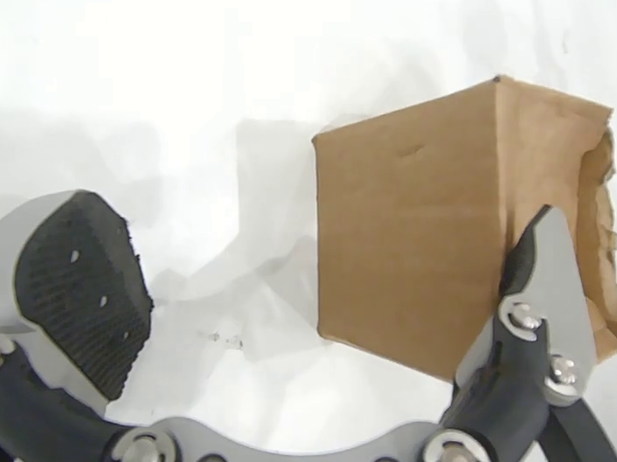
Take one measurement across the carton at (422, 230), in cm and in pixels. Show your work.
Real size ~ 10.0 cm
Endpoints: (317, 237), (614, 220)
Size in the image = sqrt((614 - 317)**2 + (237 - 220)**2) = 297 px
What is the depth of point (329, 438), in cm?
16.8
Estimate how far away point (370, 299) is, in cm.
13.8
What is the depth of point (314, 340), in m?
0.17
